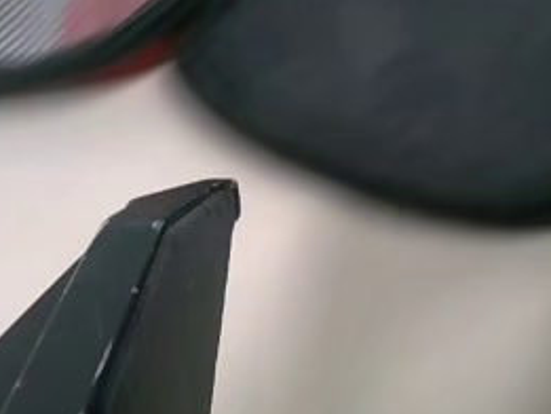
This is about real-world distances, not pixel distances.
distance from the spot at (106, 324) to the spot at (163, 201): 2.4 cm.
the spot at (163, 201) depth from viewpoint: 9.1 cm.
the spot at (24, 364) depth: 6.8 cm.
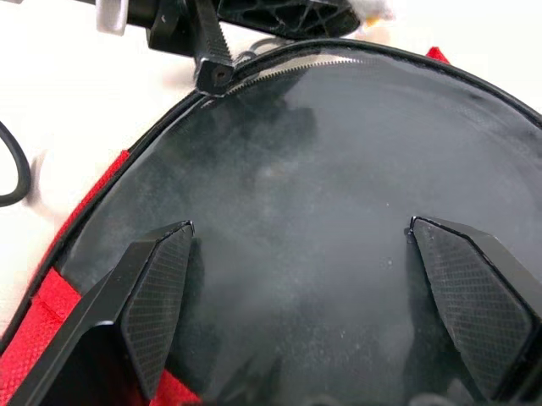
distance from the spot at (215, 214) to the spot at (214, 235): 0.8 cm.
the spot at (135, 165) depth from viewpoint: 12.1 cm.
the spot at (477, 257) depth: 7.1 cm.
